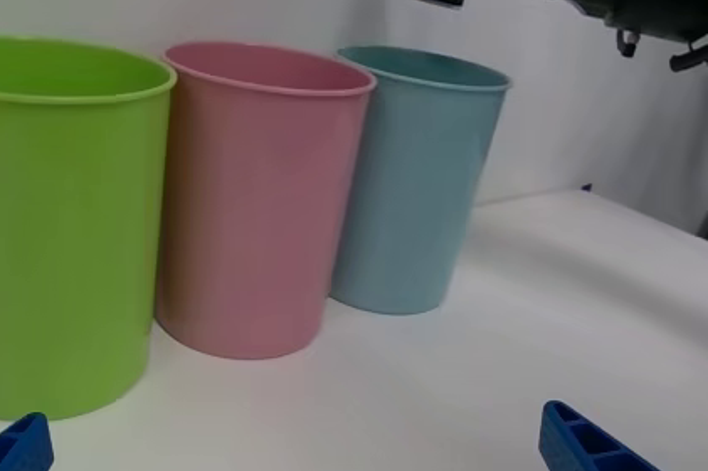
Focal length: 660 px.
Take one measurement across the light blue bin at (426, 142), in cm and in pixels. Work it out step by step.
Actual span: about 25.2 cm
Edge pixels: (416, 312), (425, 53)
Apparent span = sqrt((425 - 416)^2 + (312 - 53)^2) = 259 px
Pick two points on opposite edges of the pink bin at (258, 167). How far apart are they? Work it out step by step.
Actual span: about 25.6 cm
Edge pixels: (258, 356), (271, 47)
Apparent span = sqrt((271 - 258)^2 + (356 - 47)^2) = 309 px
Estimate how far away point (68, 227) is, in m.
0.376
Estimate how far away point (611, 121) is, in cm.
106.2
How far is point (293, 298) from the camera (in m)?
0.505
